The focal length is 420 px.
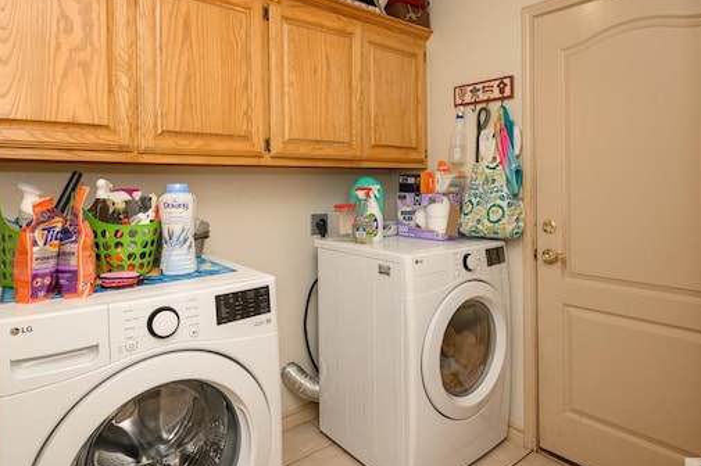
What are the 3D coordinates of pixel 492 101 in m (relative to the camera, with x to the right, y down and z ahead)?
(0.71, -0.66, 2.09)

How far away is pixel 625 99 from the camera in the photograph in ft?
5.50

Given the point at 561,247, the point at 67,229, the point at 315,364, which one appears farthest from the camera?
the point at 315,364

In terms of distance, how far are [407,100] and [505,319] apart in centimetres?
123

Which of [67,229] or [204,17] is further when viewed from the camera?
[204,17]

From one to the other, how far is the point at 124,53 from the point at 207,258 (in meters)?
0.77

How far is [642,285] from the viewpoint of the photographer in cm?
171

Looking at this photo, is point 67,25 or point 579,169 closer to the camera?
point 67,25

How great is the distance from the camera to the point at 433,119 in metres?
2.37

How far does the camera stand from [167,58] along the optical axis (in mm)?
1465

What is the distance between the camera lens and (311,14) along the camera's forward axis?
184cm

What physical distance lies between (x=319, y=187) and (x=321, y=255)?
45cm

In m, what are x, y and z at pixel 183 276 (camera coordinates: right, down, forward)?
(-0.52, 0.13, 1.31)

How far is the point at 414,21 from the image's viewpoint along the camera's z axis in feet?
7.30

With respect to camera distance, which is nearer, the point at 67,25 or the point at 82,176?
the point at 67,25

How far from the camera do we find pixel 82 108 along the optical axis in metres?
1.32

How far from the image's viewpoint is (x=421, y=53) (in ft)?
7.61

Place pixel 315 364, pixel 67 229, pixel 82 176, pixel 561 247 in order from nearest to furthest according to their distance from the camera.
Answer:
pixel 67 229
pixel 82 176
pixel 561 247
pixel 315 364

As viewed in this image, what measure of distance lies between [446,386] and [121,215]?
4.79 feet

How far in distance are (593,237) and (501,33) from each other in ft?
3.48

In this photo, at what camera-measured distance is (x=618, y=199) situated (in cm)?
173

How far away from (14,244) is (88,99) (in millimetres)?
498

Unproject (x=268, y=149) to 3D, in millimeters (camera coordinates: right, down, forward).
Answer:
(-348, -358, 1766)
